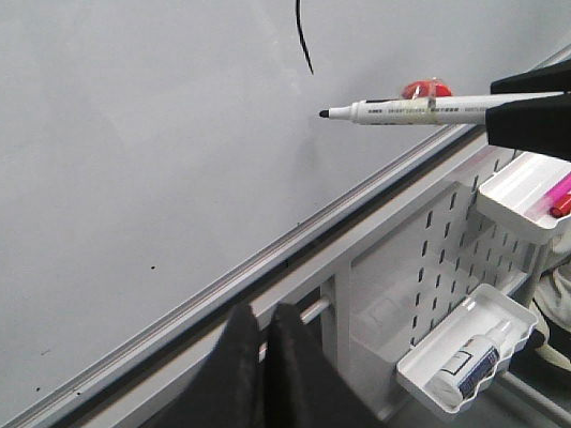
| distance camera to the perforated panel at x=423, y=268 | 60 cm |
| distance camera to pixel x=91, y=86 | 22 cm |
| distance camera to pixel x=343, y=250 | 43 cm |
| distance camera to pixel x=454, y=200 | 57 cm |
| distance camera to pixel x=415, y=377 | 67 cm |
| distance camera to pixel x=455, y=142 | 52 cm |
